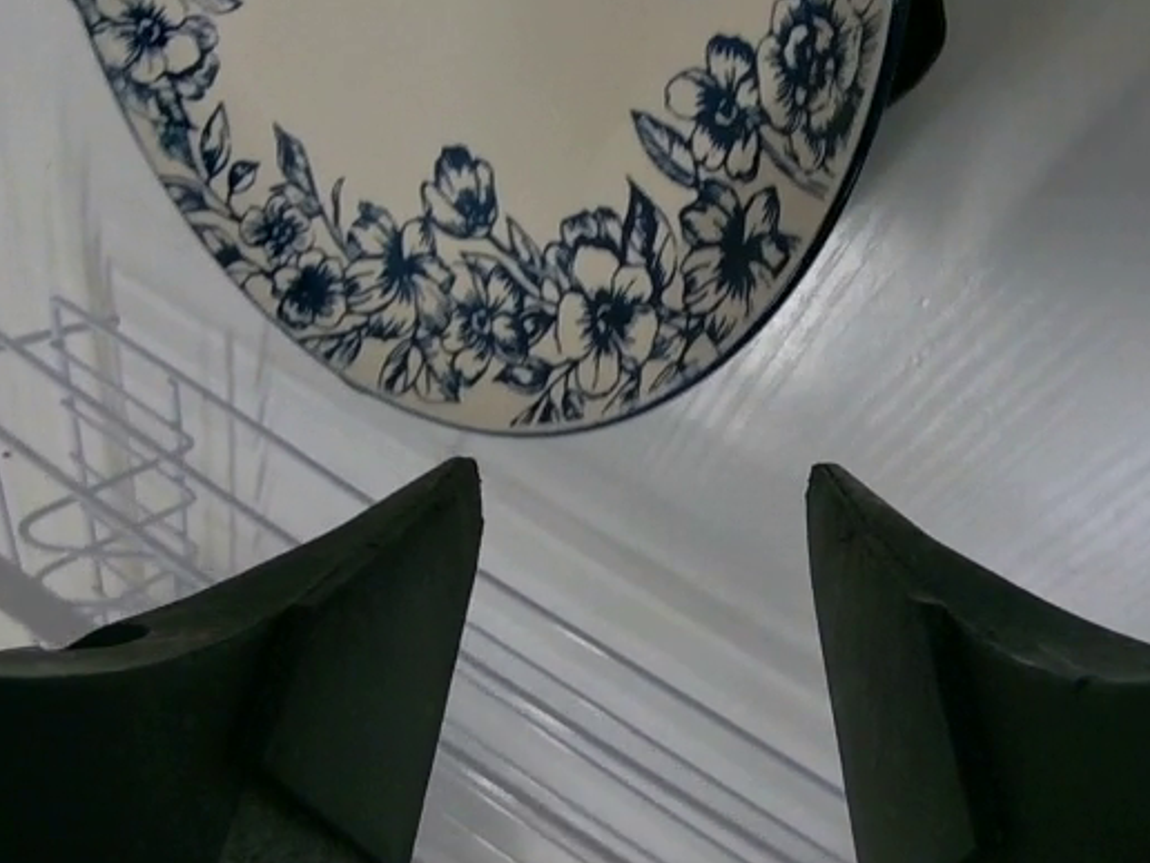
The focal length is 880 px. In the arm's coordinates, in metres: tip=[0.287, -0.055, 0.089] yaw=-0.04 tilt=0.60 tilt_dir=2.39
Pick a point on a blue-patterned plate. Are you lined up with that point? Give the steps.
Blue-patterned plate: pixel (509, 112)
Going straight down, the gripper lands at: (802, 310)
Offset right in the image ≈ -0.064 m
Offset up in the image ≈ 0.045 m
Image right, in the arm's axes = (cos(yaw), sin(yaw)) = (cos(-0.04), sin(-0.04)) = (0.999, -0.040)
Image up, in the arm's axes = (-sin(yaw), cos(yaw)) = (0.040, 0.999)
Move = offset right × image right + offset up × image up = -0.064 × (0.999, -0.040) + 0.045 × (0.040, 0.999) = (-0.062, 0.048) m
Target = tip + move = (0.287, -0.055) + (-0.062, 0.048) = (0.225, -0.007) m
Length of the move = √((-0.062)² + 0.048²) = 0.078 m
Lined up (within 0.02 m)? 0.078 ≥ 0.02, so no
